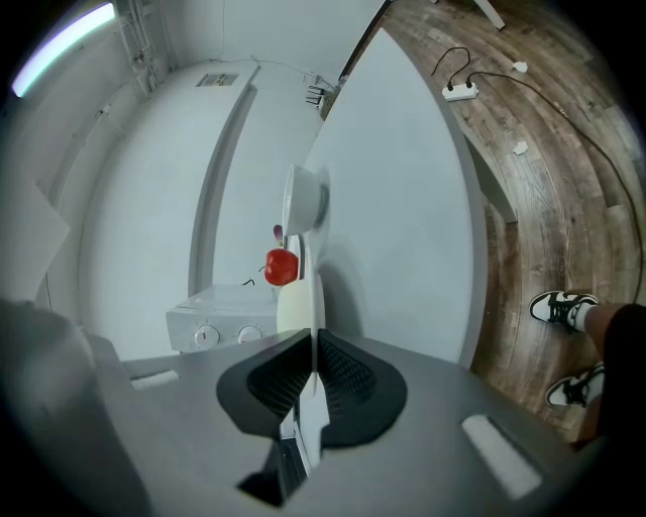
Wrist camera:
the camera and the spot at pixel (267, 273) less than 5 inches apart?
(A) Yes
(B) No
B
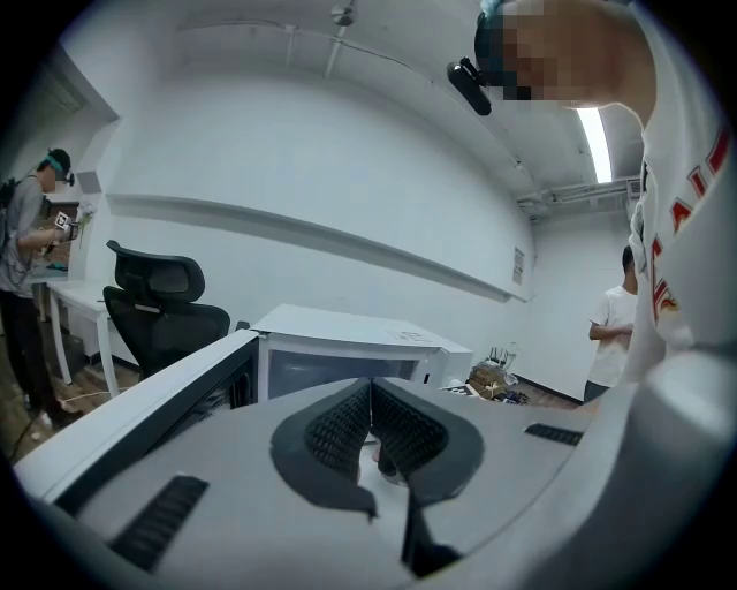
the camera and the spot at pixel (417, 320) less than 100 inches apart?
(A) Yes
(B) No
A
